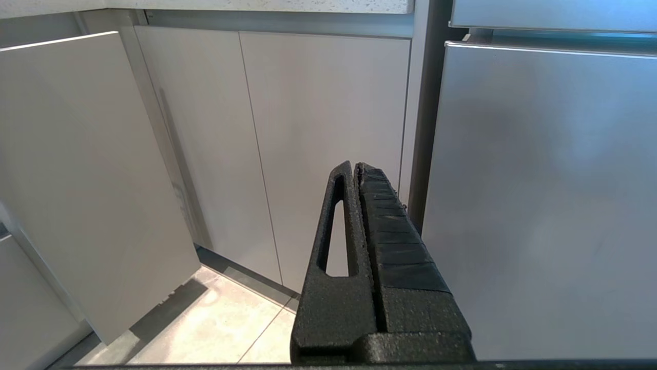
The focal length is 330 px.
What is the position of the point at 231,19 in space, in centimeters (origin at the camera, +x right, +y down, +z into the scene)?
(-16.9, -29.1, 56.8)

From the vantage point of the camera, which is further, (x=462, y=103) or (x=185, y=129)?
(x=185, y=129)

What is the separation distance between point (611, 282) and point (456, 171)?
205 mm

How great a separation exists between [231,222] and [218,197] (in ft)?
0.266

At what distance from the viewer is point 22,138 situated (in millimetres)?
558

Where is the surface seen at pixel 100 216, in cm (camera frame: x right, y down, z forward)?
(-49.4, 6.4, 70.4)

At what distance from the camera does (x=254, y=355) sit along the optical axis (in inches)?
34.21

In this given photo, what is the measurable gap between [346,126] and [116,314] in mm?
736

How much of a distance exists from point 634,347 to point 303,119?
1.817 feet

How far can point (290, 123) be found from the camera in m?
0.618

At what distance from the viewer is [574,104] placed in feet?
0.985

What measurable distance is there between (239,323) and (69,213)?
52.6 centimetres

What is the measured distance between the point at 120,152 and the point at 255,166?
292 millimetres

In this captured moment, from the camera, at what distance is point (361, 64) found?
0.492 m

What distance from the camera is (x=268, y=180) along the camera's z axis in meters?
0.737

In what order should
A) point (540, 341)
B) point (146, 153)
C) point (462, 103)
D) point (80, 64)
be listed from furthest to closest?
1. point (146, 153)
2. point (80, 64)
3. point (540, 341)
4. point (462, 103)

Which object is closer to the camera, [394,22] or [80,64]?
[394,22]

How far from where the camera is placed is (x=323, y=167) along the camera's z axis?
0.632m

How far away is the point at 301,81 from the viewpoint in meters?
0.560

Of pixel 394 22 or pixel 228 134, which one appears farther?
pixel 228 134

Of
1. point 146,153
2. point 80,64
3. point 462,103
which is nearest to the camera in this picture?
point 462,103

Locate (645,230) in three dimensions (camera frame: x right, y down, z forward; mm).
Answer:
(310, 43, 315)

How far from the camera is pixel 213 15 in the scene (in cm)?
58.1
